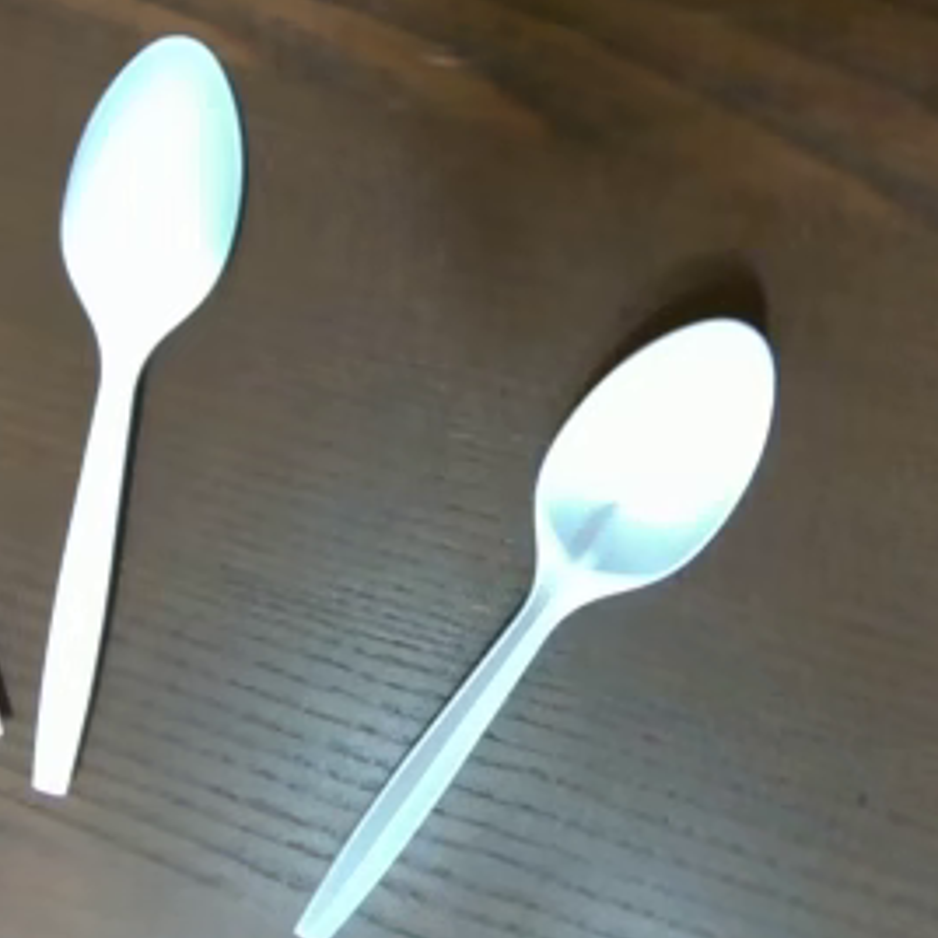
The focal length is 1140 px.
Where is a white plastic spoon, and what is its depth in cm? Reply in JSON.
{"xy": [659, 449], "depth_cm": 22.6}
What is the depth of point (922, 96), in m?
0.221
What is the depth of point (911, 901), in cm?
24.8
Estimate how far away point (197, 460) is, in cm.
24.9
